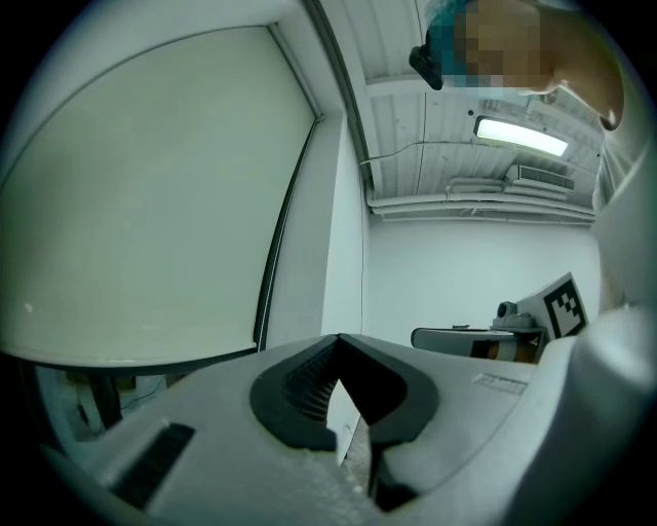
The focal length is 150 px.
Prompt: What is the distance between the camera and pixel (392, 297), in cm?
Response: 174.5

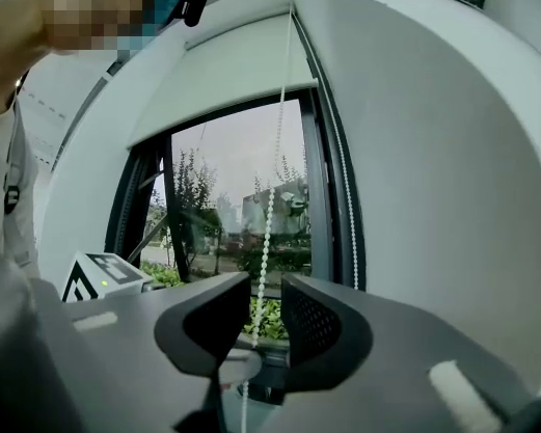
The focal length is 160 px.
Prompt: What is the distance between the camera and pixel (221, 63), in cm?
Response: 43.5

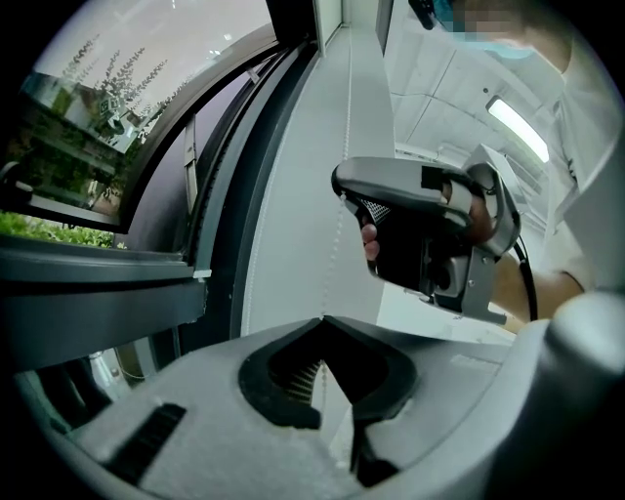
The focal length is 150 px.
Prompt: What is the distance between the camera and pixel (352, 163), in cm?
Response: 9.6

